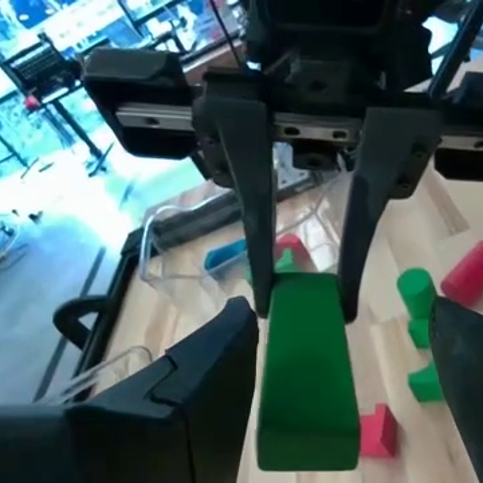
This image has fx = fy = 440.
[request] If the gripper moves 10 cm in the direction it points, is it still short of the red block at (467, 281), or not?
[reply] yes
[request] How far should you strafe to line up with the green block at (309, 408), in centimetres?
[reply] left by 0.9 cm
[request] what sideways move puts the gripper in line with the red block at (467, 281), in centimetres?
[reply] right by 13.5 cm
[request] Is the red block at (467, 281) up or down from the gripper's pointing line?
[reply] down
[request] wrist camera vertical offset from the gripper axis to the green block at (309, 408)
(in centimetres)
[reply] down by 1.5 cm
